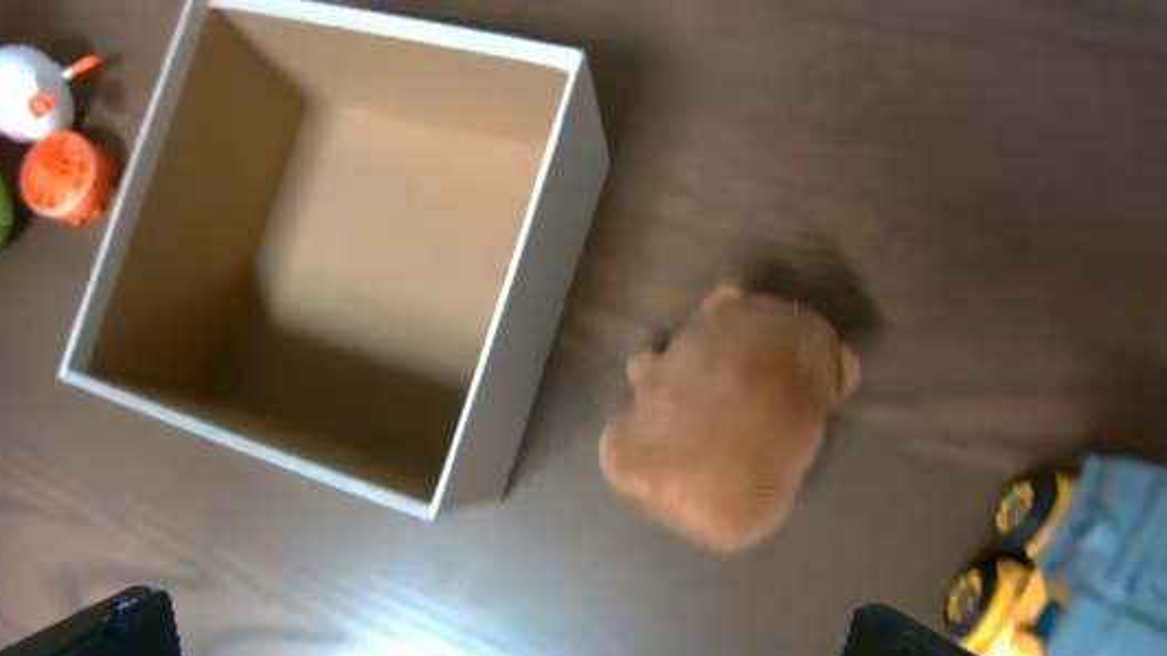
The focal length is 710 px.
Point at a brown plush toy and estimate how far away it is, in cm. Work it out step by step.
Pixel: (729, 415)
Endpoints: (664, 524), (780, 300)
Size in the image = √((780 − 664)² + (524 − 300)²) = 252 px
Physical size ≈ 9.8 cm
Distance from the camera = focal length × physical size / size in the image = 710 × 9.8 / 252 = 27.6 cm
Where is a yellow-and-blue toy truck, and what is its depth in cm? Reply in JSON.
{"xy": [1093, 582], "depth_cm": 24.3}
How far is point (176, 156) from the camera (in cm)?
33.1
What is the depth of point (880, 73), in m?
0.339
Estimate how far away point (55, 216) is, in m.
0.418
